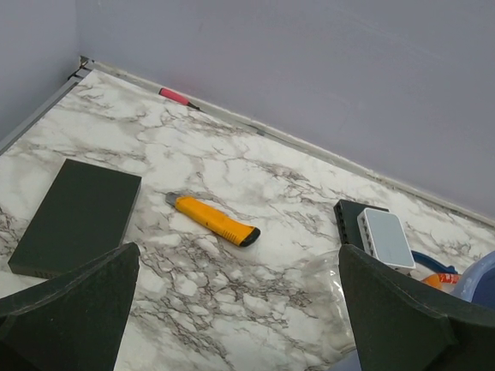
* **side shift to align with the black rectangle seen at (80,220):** left 8 inches
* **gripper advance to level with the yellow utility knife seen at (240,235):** 7 inches
